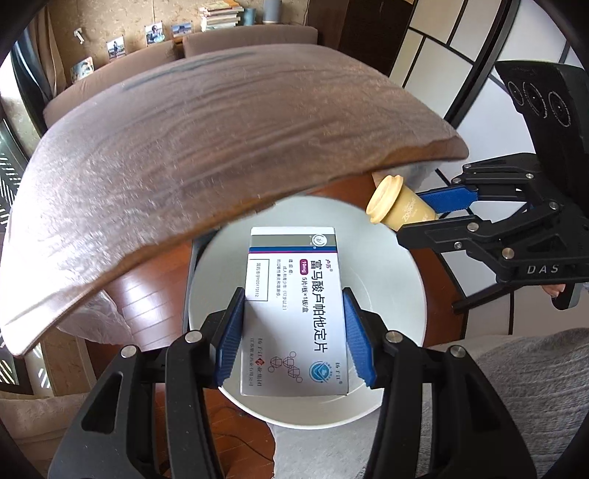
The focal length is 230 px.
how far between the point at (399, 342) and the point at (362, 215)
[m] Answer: 0.219 m
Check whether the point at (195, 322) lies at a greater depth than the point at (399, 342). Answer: yes
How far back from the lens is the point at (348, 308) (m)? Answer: 0.099 m
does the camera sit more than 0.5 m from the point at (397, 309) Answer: no
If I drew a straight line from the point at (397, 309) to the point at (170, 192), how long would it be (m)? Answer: 0.283 m
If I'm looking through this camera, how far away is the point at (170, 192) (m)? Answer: 0.147 m
